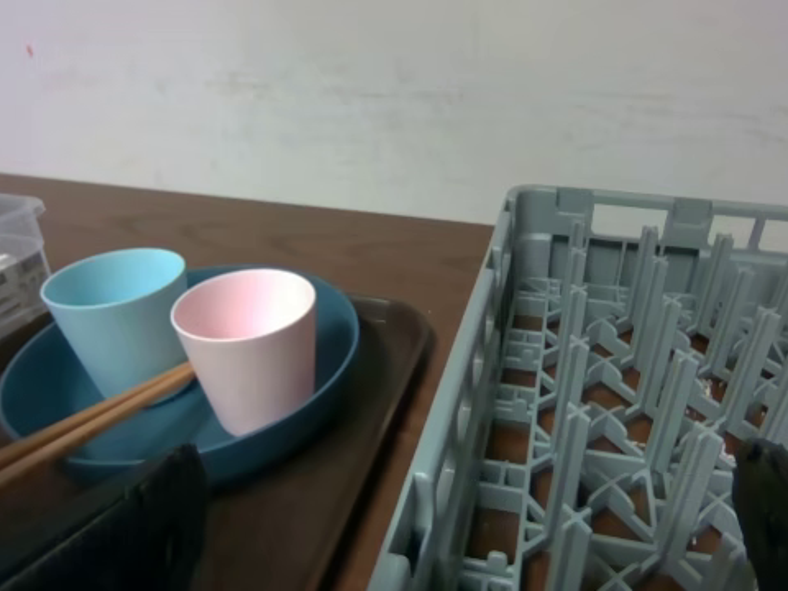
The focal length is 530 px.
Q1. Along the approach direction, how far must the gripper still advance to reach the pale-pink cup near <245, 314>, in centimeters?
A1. 21.7 centimeters

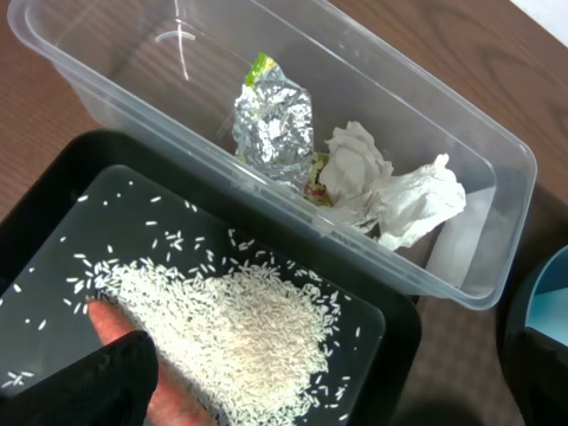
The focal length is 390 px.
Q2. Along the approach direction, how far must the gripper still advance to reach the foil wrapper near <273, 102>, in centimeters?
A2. 22.1 centimeters

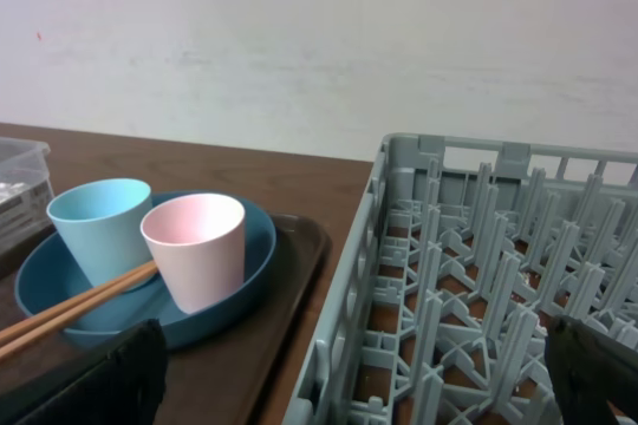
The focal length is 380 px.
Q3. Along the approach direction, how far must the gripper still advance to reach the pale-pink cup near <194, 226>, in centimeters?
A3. 21.7 centimeters

